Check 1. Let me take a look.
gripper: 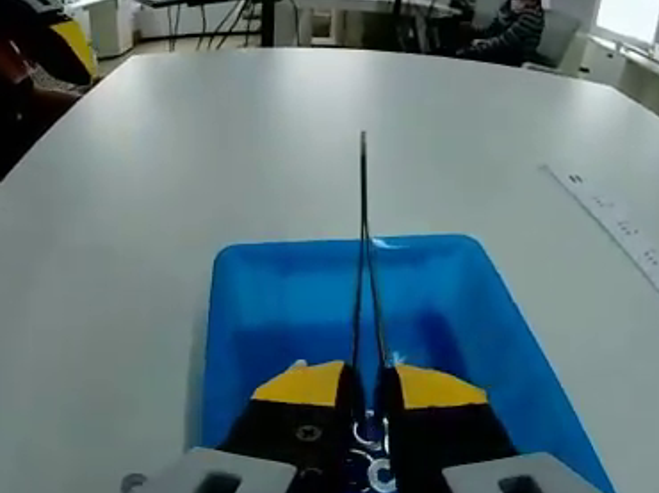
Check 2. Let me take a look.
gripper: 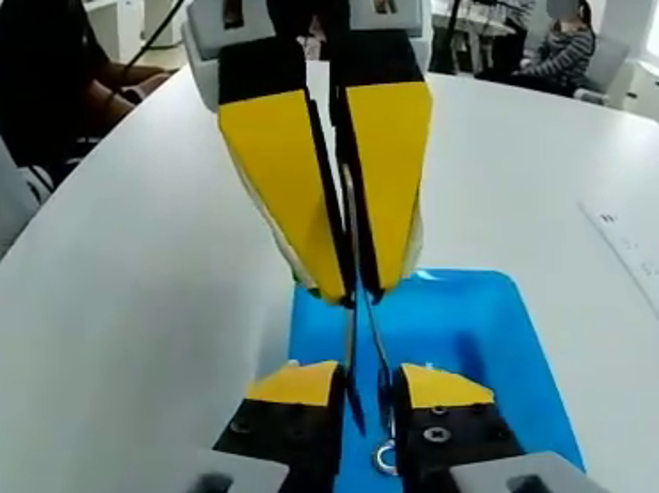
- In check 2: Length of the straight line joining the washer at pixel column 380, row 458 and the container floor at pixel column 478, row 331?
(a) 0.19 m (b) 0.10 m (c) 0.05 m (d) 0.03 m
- b
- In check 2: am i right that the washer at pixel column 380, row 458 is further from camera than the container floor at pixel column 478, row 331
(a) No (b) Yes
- a
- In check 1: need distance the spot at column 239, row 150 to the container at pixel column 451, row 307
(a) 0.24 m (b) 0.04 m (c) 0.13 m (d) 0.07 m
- a
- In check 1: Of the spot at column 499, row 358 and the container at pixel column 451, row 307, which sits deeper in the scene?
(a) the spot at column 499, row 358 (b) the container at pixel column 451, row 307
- b
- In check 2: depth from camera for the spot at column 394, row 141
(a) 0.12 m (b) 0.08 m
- b
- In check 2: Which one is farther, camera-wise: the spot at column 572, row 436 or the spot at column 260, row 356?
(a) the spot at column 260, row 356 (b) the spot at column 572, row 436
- a
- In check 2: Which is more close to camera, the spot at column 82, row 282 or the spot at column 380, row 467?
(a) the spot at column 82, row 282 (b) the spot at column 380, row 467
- b
